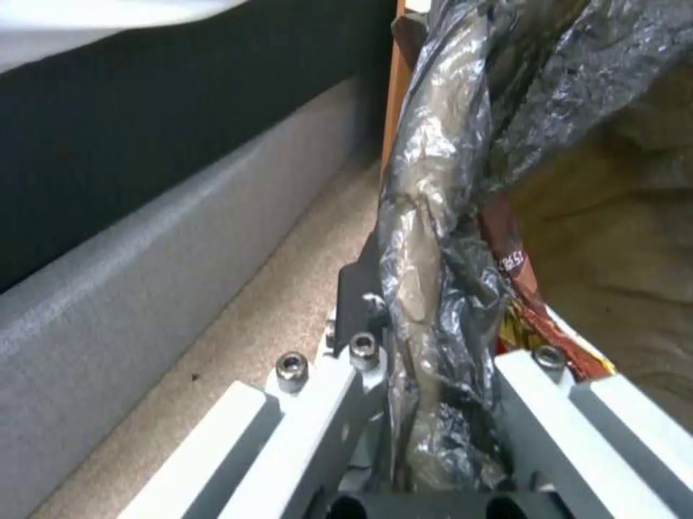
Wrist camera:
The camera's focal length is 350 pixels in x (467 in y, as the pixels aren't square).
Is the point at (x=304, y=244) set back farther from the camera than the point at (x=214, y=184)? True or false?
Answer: true
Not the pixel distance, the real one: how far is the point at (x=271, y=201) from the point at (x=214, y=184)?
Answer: 3.7 in
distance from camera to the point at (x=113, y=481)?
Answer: 12.5 in
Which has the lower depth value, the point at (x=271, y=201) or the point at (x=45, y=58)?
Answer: the point at (x=45, y=58)
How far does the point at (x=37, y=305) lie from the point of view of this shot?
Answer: 9.8 in
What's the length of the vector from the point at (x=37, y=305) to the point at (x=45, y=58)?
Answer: 5.0 in
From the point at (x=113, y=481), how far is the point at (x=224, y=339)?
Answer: 5.6 in
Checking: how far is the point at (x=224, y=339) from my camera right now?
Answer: 15.9 in
